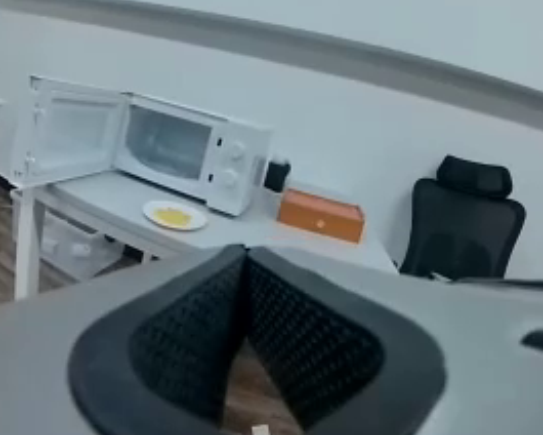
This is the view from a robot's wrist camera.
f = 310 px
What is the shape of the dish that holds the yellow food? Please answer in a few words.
Round and flat

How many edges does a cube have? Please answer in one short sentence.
A cube has twelve edges.

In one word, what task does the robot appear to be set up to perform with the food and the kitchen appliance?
Heating

I need to know which is nearer the camera, point [39, 310] or the plate @ [173, 216].
point [39, 310]

Does point [322, 7] sit beyond the 92 in mark from the camera? Answer yes or no.
No

How far from the plate @ [173, 216] is point [177, 280], in inches? A rough figure will do. Digits only.
27

Is point [54, 234] farther from the camera than point [300, 198]? Answer yes or no.
Yes

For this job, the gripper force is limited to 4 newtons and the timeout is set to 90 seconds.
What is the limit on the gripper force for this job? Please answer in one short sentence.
The gripper force is limited to 4 newtons.

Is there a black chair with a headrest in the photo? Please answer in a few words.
Yes, there is.

